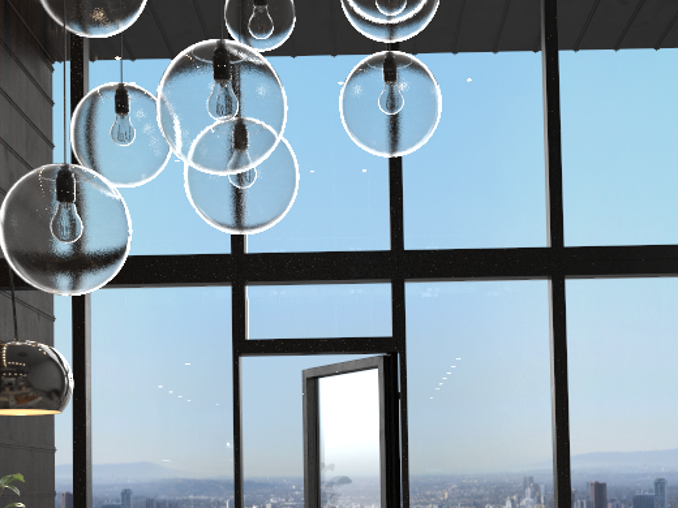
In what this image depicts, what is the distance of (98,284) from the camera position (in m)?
2.11

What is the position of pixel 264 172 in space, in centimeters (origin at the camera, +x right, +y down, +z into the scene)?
(-15, -16, 234)

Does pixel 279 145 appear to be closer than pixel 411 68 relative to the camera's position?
Yes

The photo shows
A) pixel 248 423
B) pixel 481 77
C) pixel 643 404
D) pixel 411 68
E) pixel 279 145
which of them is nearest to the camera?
pixel 279 145

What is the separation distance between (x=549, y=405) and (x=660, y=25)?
7.18ft

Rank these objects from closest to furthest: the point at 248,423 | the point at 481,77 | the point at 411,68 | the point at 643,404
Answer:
the point at 411,68 → the point at 643,404 → the point at 481,77 → the point at 248,423

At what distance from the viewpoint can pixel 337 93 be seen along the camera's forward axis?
6.48 m

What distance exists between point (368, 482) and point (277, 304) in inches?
43.4

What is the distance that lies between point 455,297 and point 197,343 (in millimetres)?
1424

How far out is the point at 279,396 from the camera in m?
23.6

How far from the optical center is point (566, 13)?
6536 mm

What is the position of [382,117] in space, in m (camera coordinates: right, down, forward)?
(0.10, -0.30, 2.65)

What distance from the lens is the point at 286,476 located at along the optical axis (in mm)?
23202

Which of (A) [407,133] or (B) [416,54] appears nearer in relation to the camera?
(A) [407,133]

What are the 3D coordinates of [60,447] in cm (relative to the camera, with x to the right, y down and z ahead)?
(-151, 104, 611)

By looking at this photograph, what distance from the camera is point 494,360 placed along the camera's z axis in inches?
242

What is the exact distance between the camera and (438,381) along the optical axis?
614 centimetres

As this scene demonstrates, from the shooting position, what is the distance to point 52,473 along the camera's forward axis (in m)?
6.09

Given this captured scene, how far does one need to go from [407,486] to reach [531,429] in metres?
0.75

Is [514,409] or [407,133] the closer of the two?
[407,133]

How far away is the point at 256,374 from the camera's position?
23727 millimetres

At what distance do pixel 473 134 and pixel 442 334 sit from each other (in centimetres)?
111

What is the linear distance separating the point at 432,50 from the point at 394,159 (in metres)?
0.68
